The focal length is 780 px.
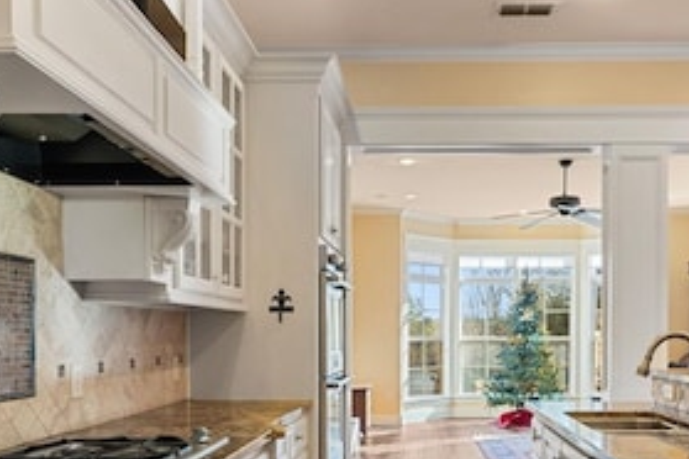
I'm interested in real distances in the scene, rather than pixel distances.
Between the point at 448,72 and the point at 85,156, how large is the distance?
9.76ft

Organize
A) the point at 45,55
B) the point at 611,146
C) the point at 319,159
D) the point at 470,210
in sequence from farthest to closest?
the point at 470,210 → the point at 611,146 → the point at 319,159 → the point at 45,55

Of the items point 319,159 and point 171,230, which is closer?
point 171,230

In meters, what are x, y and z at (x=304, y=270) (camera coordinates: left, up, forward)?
(0.18, -0.21, 3.78)

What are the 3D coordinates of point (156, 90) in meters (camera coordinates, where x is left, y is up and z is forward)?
(0.45, 0.33, 2.04)

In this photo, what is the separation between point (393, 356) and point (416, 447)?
1773 millimetres

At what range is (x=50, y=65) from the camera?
58.0 inches

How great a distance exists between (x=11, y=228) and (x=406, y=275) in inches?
310

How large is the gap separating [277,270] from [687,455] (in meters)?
2.23

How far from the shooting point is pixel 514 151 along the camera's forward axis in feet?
16.0

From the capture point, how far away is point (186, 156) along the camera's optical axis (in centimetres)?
226

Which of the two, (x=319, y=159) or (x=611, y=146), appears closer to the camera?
(x=319, y=159)

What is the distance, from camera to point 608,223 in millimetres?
4695

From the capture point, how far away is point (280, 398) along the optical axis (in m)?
3.67

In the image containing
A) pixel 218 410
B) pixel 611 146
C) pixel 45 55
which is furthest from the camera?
pixel 611 146

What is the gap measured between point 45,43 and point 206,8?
1.80m

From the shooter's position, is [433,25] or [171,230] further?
[433,25]

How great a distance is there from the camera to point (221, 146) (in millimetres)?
2650

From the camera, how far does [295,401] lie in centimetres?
360

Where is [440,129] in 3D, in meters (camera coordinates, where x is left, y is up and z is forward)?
(-0.60, 0.59, 4.82)

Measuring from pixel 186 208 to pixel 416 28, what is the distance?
7.98ft

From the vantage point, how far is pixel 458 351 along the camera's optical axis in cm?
1051

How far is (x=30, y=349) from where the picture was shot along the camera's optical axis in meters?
2.38
